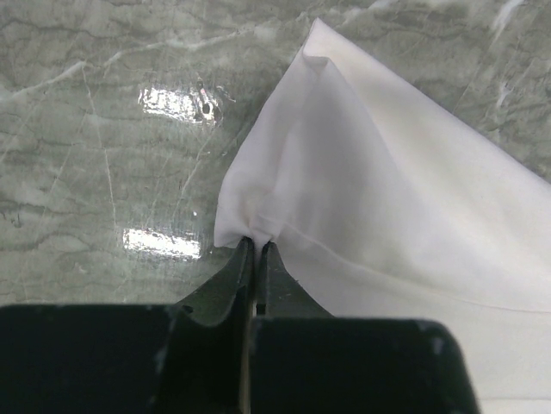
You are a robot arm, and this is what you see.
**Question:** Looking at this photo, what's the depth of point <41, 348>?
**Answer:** 3.1 centimetres.

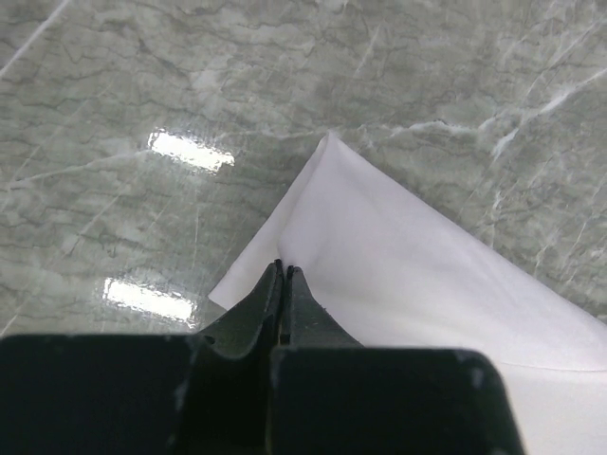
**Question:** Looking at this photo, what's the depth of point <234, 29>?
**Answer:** 18.4 centimetres.

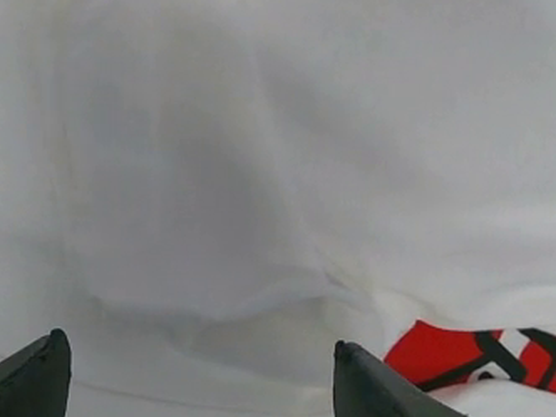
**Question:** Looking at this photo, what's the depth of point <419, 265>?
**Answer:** 23.2 centimetres.

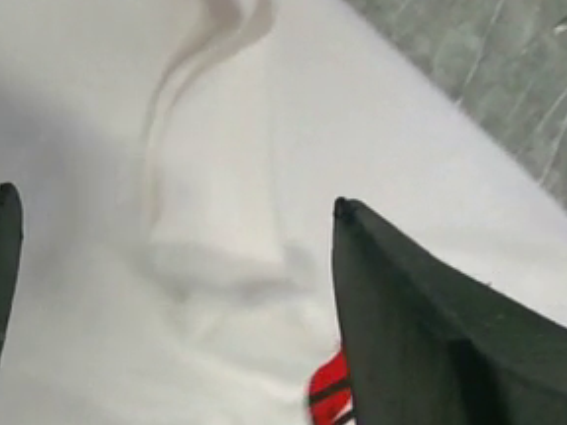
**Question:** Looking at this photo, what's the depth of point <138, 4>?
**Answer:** 27.3 centimetres.

